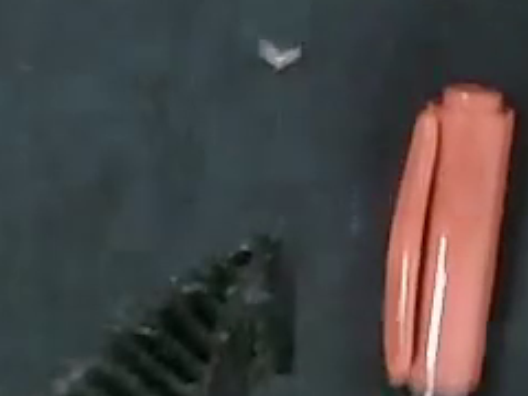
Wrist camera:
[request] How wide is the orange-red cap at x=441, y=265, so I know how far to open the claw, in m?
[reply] 0.015
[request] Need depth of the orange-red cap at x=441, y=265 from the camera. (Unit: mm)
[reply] 138
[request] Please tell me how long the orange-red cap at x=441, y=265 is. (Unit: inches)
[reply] 1.7
